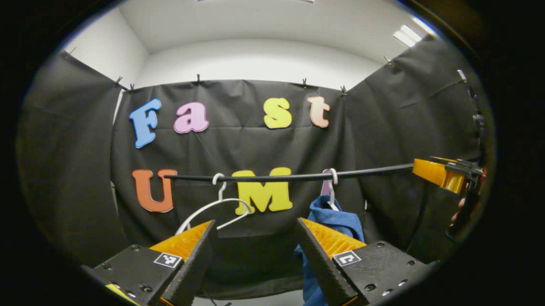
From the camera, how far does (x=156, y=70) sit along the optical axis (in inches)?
48.96

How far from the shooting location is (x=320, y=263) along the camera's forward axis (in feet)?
0.23

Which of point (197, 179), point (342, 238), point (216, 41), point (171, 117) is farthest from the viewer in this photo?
point (216, 41)

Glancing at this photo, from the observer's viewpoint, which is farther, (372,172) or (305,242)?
(372,172)

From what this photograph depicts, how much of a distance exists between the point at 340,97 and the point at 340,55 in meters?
1.45

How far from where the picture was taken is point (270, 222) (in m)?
0.82

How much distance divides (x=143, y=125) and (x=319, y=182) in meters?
1.12

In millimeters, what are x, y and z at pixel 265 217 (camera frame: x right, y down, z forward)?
(-30, 420, 816)

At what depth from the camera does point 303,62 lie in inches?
62.69

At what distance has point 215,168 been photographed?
0.78m

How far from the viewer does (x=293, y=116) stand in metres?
0.97

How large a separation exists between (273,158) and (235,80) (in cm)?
62.2

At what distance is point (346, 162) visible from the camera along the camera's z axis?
1.02 metres

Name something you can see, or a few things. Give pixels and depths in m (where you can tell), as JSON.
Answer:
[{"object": "empty white hanger", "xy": [215, 205]}, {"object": "white hanger hook", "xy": [332, 178]}, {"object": "black rail", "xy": [287, 178], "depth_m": 0.338}, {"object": "blue garment", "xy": [336, 219], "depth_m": 0.242}]

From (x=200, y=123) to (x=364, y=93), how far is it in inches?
42.62

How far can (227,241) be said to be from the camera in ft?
2.41

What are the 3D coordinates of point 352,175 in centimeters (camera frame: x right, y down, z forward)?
(17.0, 5.2, 29.4)

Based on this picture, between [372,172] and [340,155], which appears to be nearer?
[372,172]
